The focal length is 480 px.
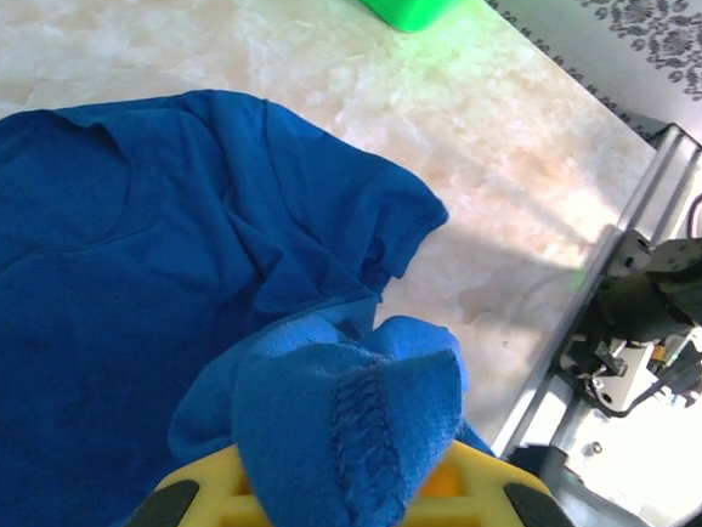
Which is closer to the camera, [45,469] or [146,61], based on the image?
[45,469]

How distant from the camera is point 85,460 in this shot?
281 mm

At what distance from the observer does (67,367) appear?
0.29m

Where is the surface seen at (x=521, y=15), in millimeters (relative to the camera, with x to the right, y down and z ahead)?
(232, -337, 642)

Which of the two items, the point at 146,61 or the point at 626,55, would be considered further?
the point at 626,55

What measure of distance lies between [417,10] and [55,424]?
18.61 inches

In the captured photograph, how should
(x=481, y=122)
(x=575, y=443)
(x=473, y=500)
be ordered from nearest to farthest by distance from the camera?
1. (x=473, y=500)
2. (x=575, y=443)
3. (x=481, y=122)

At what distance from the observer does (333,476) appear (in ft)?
0.19

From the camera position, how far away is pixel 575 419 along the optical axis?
1.315 ft

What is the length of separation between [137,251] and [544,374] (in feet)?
1.11

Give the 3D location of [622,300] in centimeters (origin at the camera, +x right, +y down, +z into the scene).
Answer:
(23.5, 3.2, 41.4)

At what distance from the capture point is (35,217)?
32.3 cm

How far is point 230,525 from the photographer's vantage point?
2.34 inches

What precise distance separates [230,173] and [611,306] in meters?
0.35

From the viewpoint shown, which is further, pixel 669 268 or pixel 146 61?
pixel 146 61

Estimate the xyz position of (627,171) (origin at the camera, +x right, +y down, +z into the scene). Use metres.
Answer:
(0.318, -0.106, 0.547)

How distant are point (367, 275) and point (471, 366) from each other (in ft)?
0.38

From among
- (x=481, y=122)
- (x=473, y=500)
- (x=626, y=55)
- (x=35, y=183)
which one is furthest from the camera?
(x=626, y=55)

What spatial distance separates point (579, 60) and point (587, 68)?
0.59 inches

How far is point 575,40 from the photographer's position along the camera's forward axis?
0.62 meters

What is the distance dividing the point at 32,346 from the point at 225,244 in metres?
0.14

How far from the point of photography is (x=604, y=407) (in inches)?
15.88

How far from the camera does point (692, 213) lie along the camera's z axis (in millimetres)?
534
